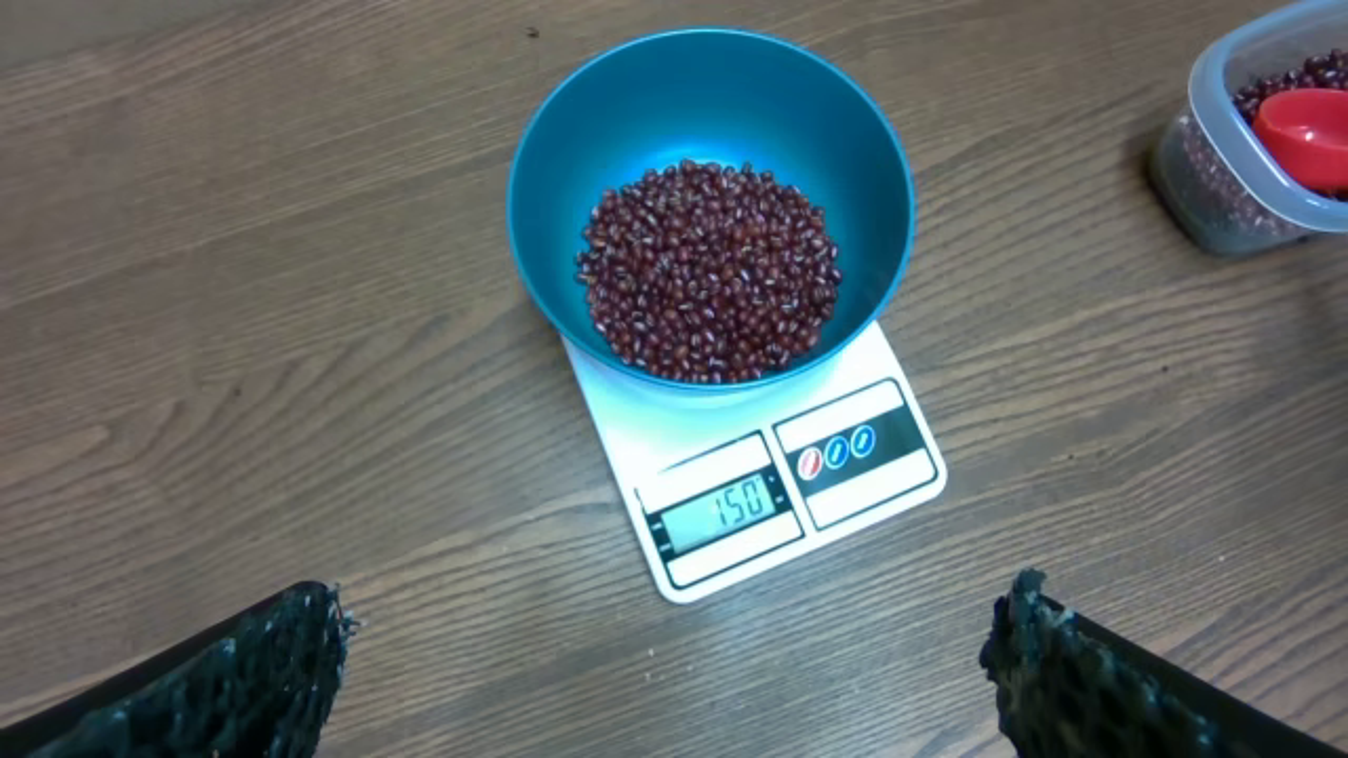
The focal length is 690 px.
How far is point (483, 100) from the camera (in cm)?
41.8
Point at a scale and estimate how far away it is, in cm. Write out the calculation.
Pixel: (765, 470)
Endpoints: (616, 477), (896, 361)
Apparent span = √((896 − 616)² + (477 − 361)²) = 303 px
True span ≈ 15.1 cm
Distance = focal length × true span ÷ apparent span = 690 × 15.1 ÷ 303 = 34.4 cm
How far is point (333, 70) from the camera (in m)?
0.424
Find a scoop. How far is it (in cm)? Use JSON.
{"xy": [1302, 114], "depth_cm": 36.8}
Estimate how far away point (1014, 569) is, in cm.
33.7
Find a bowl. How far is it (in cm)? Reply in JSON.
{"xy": [723, 95], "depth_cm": 33.0}
